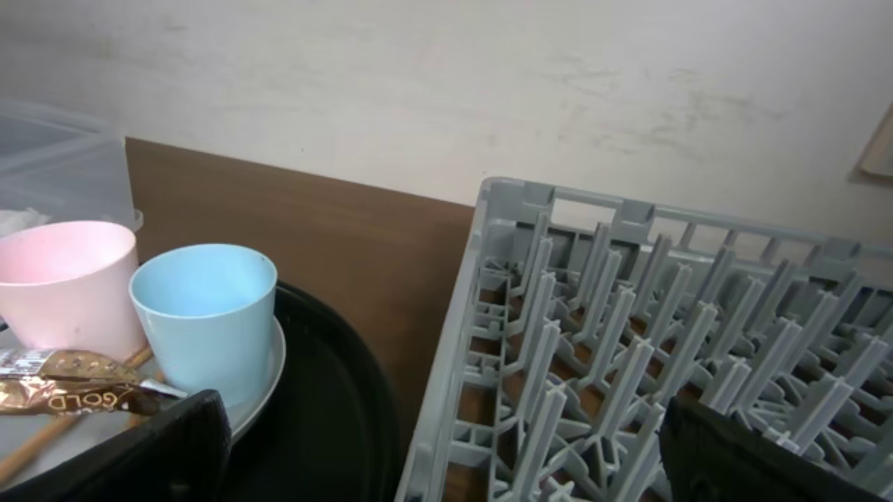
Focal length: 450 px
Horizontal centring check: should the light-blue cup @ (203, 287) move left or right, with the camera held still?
Right.

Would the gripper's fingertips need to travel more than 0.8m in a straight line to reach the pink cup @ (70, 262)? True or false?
False.

